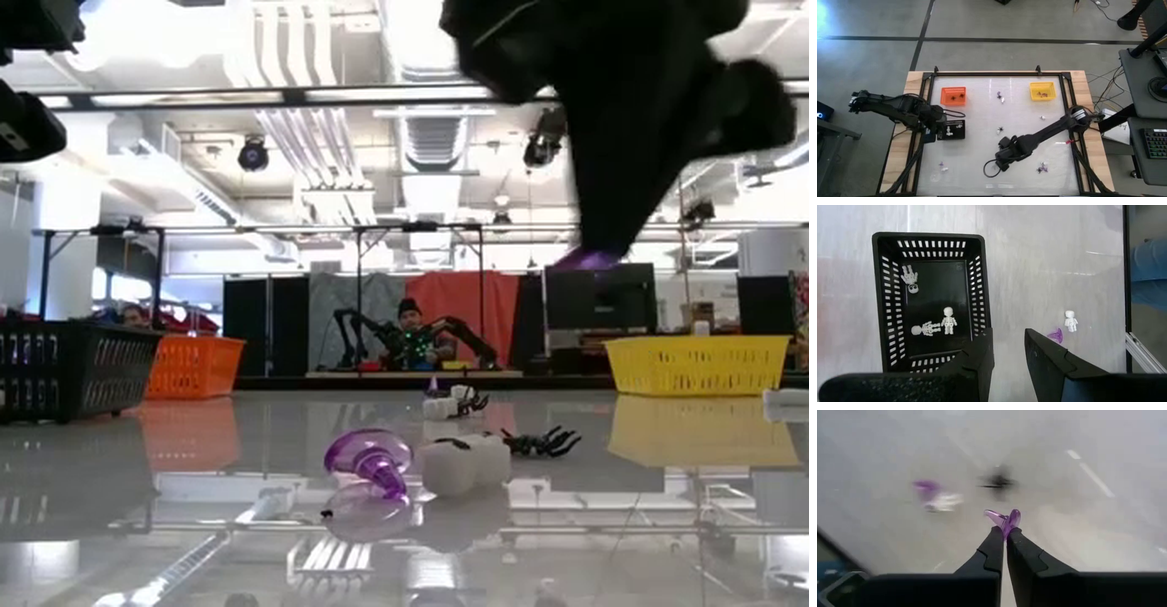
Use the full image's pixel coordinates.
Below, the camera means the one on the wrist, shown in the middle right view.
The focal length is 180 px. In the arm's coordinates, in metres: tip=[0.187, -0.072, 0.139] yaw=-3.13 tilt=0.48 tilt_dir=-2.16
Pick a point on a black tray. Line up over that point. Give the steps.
Black tray: at (975, 287)
Where the gripper would land: (973, 324)
Offset right in the image ≈ 0.000 m
Offset up in the image ≈ 0.047 m
Image right, in the arm's axes = (cos(yaw), sin(yaw)) = (cos(-3.13), sin(-3.13)) = (-1.000, -0.012)
Image up, in the arm's axes = (-sin(yaw), cos(yaw)) = (0.012, -1.000)
Move = offset right * image right + offset up * image up = 0.000 * (-1.000, -0.012) + 0.047 * (0.012, -1.000) = (0.001, -0.047) m
Target = tip + move = (0.187, -0.072) + (0.001, -0.047) = (0.188, -0.119) m
Length of the move = sqrt(0.001^2 + (-0.047)^2) = 0.047 m
Lined up to begin with (within 0.02 m)? 0.047 >= 0.02, so no
